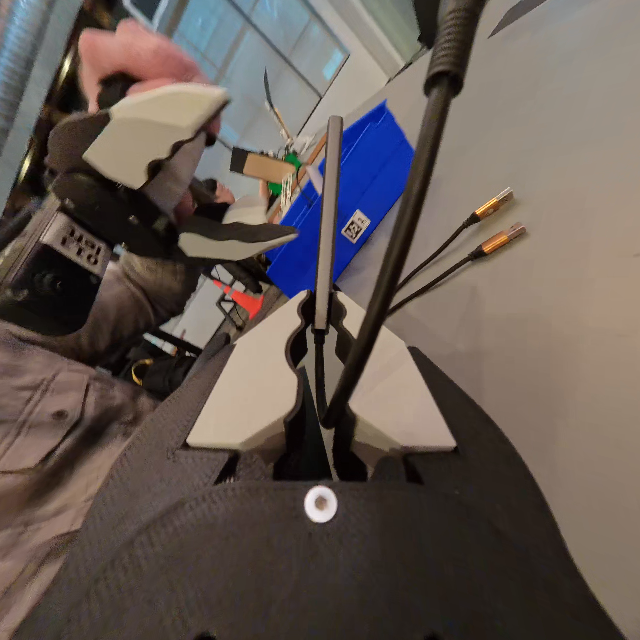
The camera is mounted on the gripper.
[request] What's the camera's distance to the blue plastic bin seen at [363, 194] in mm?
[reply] 393 millimeters
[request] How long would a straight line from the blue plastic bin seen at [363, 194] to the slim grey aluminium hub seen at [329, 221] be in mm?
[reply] 291 millimeters
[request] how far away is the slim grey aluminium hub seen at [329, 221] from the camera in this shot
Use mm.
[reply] 140 millimeters
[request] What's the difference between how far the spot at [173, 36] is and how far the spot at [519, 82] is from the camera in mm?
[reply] 3402 millimeters
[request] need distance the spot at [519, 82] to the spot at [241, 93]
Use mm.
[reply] 5271 millimeters
